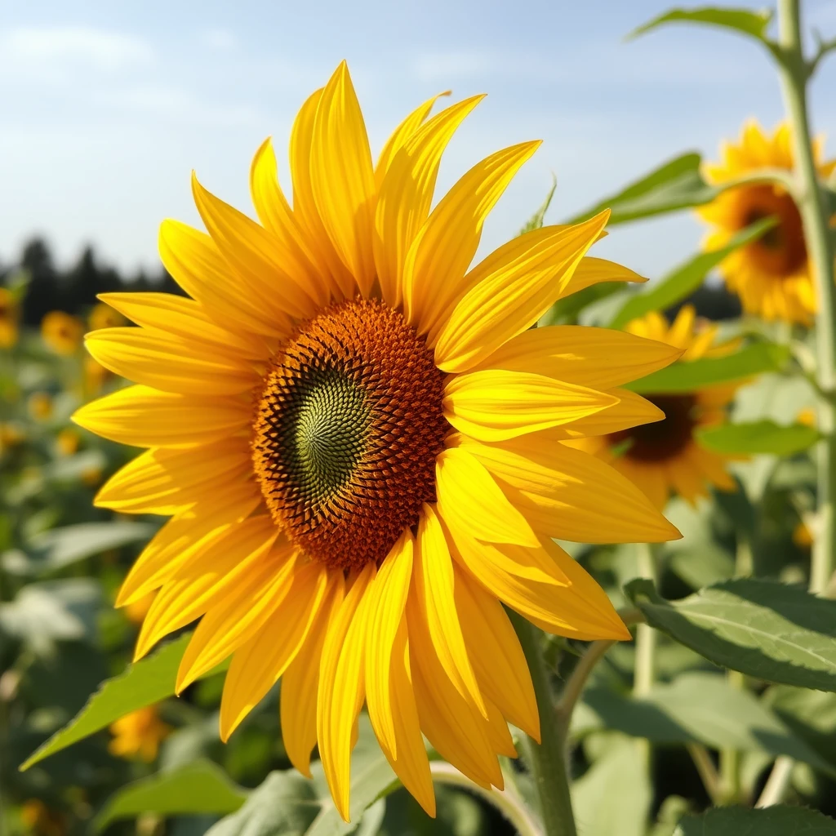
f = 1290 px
Q: What's the z-distance of the brown seed disc seen at (349, 431) from the camera?
a: 2169 mm
b: 4672 mm
c: 1007 mm
d: 467 mm
A: d
Q: In three-dimensional space, how far apart are the yellow petal seen at (395, 674) and the brown seed disc seen at (349, 431)?
a: 182 mm
b: 105 mm
A: b
Q: Length of the brown seed disc seen at (349, 431)?
a: 96 mm
b: 45 mm
c: 429 mm
d: 203 mm
A: a
